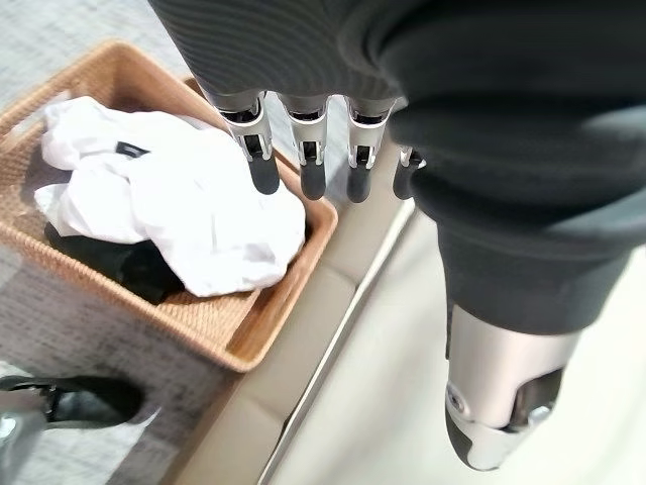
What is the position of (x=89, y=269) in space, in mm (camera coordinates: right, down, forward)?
(-242, 9, 319)

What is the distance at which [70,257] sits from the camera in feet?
1.148

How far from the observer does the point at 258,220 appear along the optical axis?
444mm

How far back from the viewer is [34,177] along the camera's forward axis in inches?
15.09

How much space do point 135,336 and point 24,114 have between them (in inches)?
12.46

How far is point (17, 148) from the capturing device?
346mm

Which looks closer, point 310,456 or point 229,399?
point 310,456

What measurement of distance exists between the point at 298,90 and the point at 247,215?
363mm

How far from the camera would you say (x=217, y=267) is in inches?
16.68

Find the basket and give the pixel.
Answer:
(292, 293)

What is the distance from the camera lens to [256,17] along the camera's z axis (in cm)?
6.4

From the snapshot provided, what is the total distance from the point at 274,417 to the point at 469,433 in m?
0.347

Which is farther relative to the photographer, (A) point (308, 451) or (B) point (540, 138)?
(A) point (308, 451)

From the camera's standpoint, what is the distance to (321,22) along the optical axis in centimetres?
6.3

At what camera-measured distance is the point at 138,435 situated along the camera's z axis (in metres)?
0.466

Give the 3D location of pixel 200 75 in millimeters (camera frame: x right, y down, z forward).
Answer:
(-37, -52, 89)

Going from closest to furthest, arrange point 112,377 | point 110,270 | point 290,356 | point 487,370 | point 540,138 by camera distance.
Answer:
point 540,138 → point 487,370 → point 110,270 → point 290,356 → point 112,377

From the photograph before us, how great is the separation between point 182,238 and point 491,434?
372 millimetres
